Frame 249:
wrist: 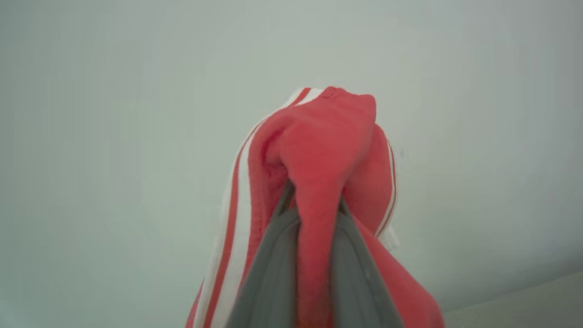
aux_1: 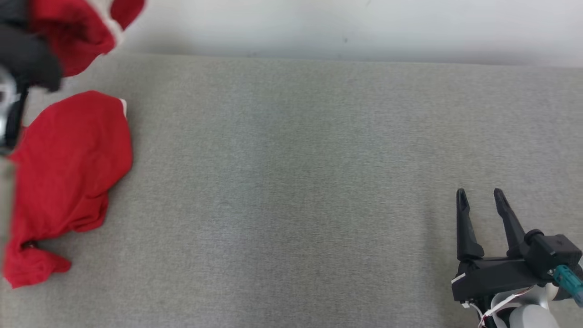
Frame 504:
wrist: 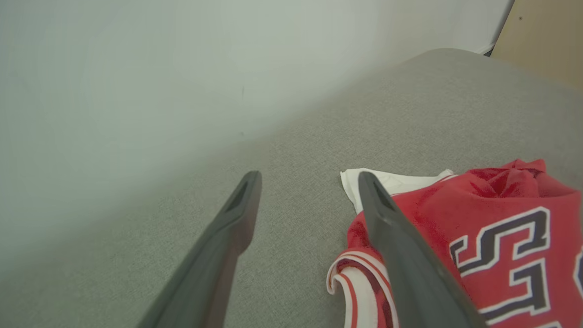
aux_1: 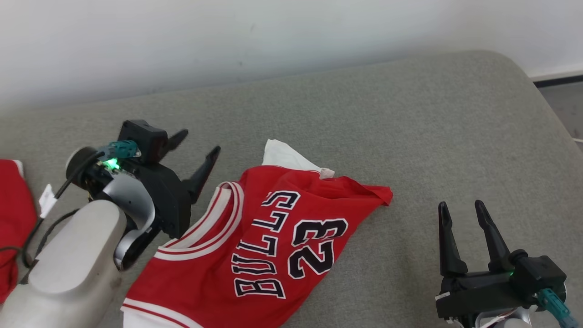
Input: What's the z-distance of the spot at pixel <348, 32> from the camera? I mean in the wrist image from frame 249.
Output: approx. 0.403 m
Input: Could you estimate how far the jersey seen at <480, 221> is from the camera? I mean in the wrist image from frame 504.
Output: approx. 0.144 m
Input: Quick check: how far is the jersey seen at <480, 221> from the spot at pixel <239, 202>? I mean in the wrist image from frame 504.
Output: approx. 0.152 m
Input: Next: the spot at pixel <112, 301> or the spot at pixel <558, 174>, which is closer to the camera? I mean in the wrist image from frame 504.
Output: the spot at pixel <112, 301>
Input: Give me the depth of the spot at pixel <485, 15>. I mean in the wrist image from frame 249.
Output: approx. 0.386 m
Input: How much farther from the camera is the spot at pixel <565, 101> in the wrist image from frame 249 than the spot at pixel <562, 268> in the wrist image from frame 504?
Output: 0.294 m
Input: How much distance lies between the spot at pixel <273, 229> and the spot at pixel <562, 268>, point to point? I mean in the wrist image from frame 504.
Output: approx. 0.214 m
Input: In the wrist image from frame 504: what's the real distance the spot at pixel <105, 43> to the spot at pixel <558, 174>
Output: approx. 0.602 m
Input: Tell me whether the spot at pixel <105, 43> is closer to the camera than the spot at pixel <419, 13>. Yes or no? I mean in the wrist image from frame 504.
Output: yes
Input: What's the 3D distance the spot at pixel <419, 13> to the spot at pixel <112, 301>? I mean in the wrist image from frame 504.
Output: approx. 0.878 m
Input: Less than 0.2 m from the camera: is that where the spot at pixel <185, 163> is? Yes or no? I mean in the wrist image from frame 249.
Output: no
